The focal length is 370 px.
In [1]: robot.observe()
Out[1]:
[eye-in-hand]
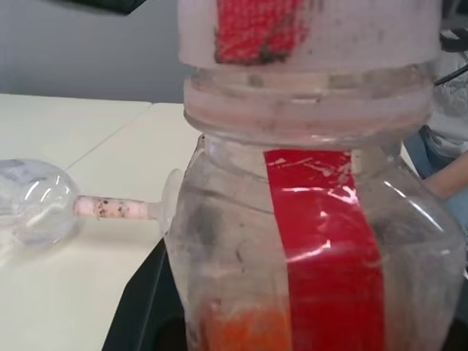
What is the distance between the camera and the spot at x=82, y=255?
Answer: about 300 mm
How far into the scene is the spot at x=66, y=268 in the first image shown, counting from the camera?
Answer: about 289 mm
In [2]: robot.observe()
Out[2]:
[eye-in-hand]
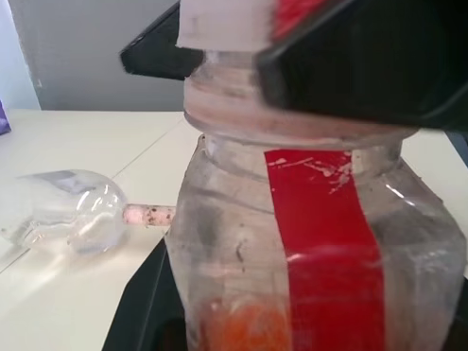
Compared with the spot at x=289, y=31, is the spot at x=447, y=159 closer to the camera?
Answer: no
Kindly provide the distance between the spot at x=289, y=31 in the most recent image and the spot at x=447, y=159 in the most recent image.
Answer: about 415 mm
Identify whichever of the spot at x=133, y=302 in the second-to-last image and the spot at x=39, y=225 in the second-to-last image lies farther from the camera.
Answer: the spot at x=39, y=225 in the second-to-last image
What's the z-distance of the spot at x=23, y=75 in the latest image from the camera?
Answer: about 815 mm
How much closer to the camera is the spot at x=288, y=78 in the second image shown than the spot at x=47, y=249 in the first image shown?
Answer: 239 mm
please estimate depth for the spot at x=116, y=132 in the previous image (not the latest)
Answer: about 536 mm
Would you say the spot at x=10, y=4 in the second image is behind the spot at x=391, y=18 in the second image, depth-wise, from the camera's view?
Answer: yes
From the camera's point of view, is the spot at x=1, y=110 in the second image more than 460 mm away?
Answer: yes
